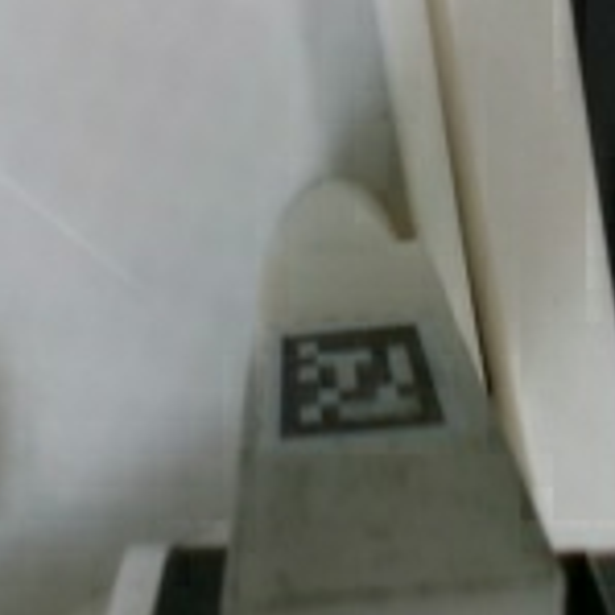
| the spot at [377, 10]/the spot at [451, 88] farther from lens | the spot at [377, 10] |
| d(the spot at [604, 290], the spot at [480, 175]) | 1 in |
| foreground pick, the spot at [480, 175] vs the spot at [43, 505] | the spot at [480, 175] |
